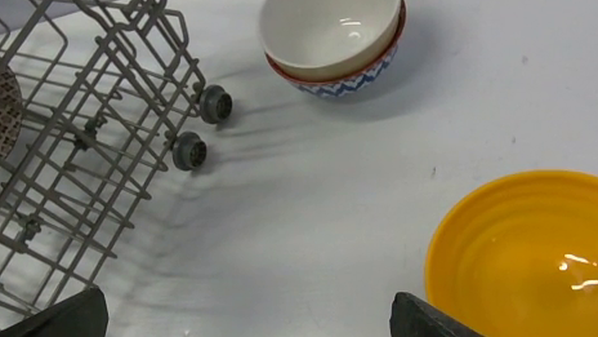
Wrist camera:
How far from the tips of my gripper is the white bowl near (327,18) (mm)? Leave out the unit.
370
